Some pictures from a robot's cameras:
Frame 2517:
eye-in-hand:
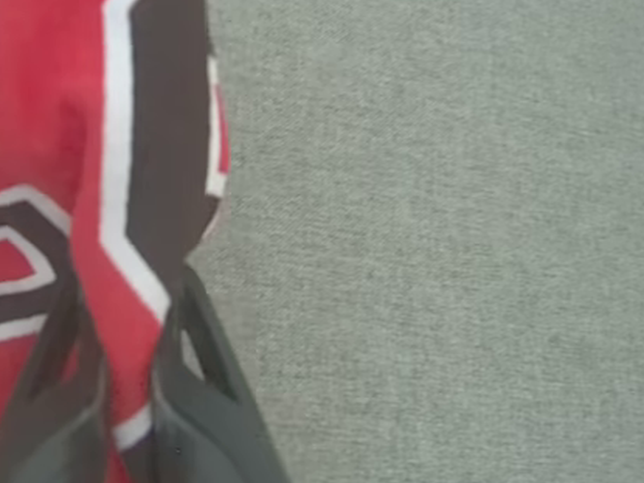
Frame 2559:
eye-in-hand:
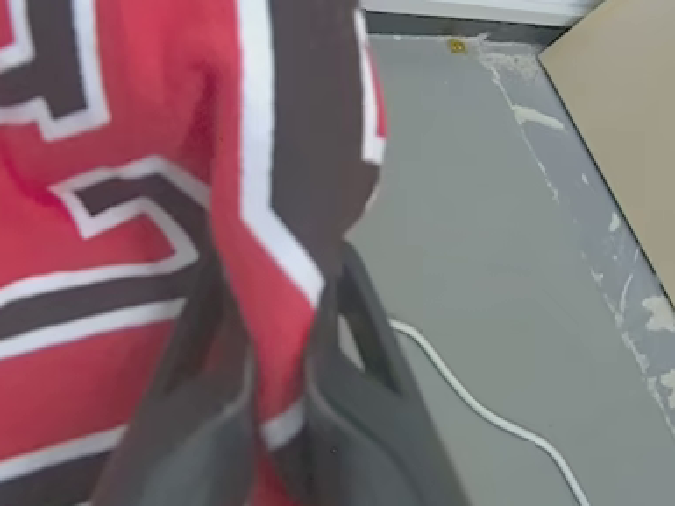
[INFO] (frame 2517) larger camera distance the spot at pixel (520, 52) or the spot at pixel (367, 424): spot at pixel (520, 52)
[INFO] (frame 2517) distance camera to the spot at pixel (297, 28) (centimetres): 22.4
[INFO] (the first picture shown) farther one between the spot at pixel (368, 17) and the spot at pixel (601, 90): spot at pixel (601, 90)
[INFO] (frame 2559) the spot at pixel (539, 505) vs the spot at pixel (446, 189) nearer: spot at pixel (539, 505)
